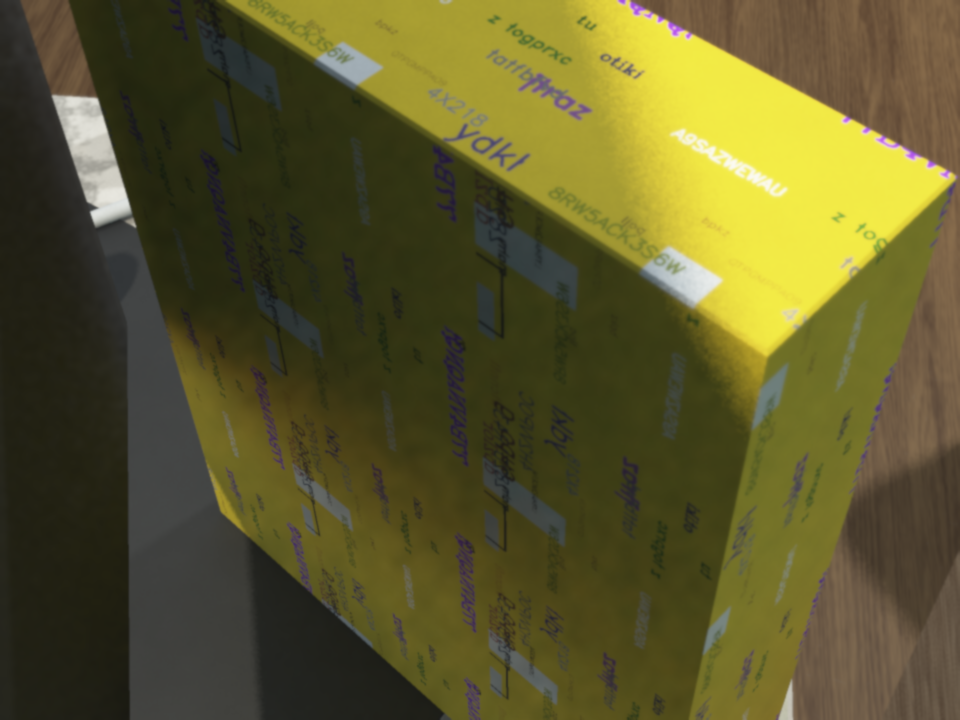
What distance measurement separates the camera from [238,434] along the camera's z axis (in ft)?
1.509

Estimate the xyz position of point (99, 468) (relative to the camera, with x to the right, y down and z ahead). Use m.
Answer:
(-0.101, 0.029, 0.372)

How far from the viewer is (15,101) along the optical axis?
0.332m

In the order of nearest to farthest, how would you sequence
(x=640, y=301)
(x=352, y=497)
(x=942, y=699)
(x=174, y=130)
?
(x=640, y=301) → (x=174, y=130) → (x=352, y=497) → (x=942, y=699)

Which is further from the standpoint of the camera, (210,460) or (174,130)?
(210,460)

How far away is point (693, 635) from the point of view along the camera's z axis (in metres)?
0.310

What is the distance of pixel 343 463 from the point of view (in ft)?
1.330

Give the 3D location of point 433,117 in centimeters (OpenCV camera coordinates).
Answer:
(-0.9, -4.7, 27.0)

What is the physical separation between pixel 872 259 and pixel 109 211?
0.450m

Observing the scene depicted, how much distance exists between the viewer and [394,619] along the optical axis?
0.457 m

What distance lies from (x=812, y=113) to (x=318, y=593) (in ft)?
0.966

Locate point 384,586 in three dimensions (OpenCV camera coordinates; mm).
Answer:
(-30, 72, 444)

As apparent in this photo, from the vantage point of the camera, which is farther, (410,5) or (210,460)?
(210,460)

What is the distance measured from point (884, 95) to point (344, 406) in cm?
156.6

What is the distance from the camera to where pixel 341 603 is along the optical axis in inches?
19.26

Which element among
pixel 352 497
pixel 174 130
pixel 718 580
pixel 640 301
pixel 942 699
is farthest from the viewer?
pixel 942 699

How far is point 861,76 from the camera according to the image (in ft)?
5.985

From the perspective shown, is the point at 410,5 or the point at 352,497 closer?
the point at 410,5

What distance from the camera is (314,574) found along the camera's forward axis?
49.2 cm

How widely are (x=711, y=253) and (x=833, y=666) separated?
1.130 metres

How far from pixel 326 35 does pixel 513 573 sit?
0.149 m

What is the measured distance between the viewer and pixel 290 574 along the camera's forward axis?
51.5 cm

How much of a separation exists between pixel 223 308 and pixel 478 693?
0.145 m
